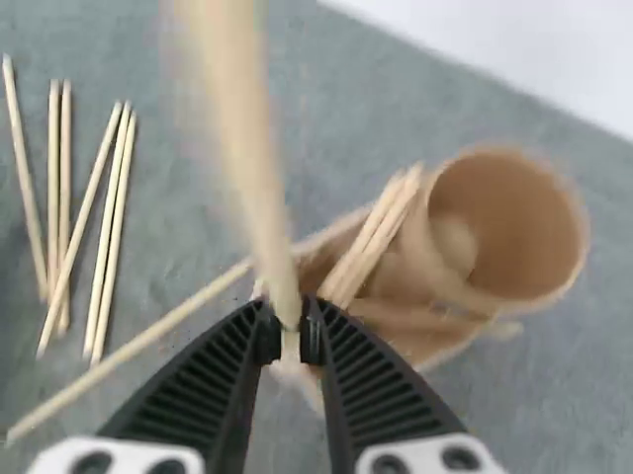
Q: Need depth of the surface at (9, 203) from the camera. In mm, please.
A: 317 mm
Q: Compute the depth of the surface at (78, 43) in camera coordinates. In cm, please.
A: 36.4 cm
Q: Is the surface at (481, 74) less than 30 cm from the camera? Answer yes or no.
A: no
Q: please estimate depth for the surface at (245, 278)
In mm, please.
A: 338 mm
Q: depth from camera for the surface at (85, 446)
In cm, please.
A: 7.1 cm
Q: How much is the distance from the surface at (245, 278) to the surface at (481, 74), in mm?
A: 302 mm
